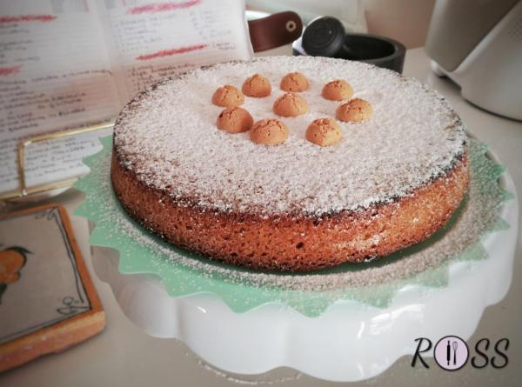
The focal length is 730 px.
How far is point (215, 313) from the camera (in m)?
0.46
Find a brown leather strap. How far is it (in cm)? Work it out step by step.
Pixel: (275, 30)
Edges: (250, 38), (302, 22)
Apparent size = √((302 − 250)² + (38 − 22)²) = 54 px
True size ≈ 6.0 cm
Distance = focal length × true size / apparent size = 730 × 6.0 / 54 = 81.1 cm
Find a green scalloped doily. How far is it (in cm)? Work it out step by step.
Pixel: (294, 286)
Edges: (92, 244), (485, 251)
Apparent size = √((485 − 92)² + (251 − 244)²) = 393 px
True size ≈ 25.5 cm
Distance = focal length × true size / apparent size = 730 × 25.5 / 393 = 47.4 cm
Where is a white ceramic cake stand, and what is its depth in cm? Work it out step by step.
Pixel: (326, 333)
Edges: (138, 326), (504, 295)
Apparent size = √((504 − 138)² + (326 − 295)²) = 367 px
True size ≈ 23.0 cm
Distance = focal length × true size / apparent size = 730 × 23.0 / 367 = 45.7 cm
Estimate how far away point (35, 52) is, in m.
0.66
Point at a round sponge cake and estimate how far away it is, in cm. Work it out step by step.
Pixel: (291, 174)
Edges: (111, 166), (466, 169)
Apparent size = √((466 − 111)² + (169 − 166)²) = 355 px
True size ≈ 24.8 cm
Distance = focal length × true size / apparent size = 730 × 24.8 / 355 = 51.0 cm
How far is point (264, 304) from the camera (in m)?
0.45
